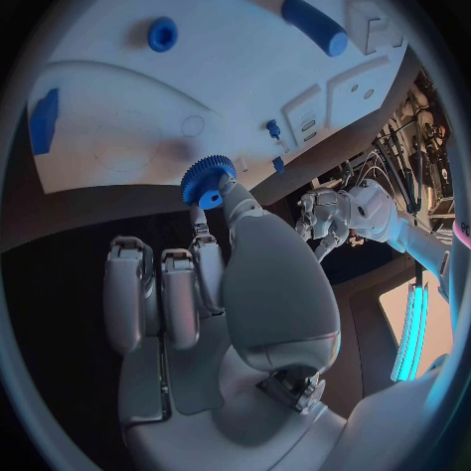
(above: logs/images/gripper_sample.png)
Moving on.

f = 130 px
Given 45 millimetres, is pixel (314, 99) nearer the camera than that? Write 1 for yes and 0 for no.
0
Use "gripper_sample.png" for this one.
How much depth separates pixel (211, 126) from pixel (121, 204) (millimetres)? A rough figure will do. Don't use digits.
thirty-two millimetres
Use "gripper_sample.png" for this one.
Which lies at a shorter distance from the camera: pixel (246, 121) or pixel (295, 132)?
pixel (246, 121)
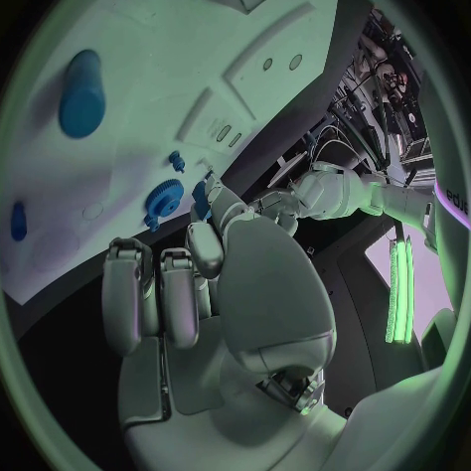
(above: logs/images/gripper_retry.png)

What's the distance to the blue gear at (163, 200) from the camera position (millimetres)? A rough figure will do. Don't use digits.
one hundred sixty millimetres
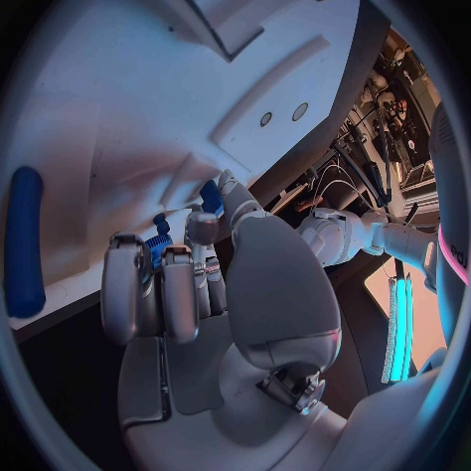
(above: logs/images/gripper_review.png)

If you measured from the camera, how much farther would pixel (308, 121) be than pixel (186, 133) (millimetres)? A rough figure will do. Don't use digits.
sixty-five millimetres
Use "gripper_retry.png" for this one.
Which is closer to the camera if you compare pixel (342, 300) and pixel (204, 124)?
pixel (204, 124)
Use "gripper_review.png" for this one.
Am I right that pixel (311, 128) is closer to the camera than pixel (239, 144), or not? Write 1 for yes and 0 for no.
0
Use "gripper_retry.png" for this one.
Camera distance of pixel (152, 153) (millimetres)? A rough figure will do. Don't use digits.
one hundred four millimetres
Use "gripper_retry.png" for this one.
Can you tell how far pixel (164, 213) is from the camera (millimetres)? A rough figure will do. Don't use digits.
one hundred seventy-five millimetres
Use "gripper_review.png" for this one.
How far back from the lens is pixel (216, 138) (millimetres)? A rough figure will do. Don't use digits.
eighty-seven millimetres
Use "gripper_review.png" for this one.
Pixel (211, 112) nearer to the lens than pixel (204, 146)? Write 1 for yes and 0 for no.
1
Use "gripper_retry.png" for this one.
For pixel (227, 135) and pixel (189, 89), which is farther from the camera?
pixel (227, 135)
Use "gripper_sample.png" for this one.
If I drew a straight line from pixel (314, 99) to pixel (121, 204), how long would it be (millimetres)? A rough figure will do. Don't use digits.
two hundred seventy-five millimetres
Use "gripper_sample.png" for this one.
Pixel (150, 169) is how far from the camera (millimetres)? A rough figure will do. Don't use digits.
one hundred twenty-eight millimetres
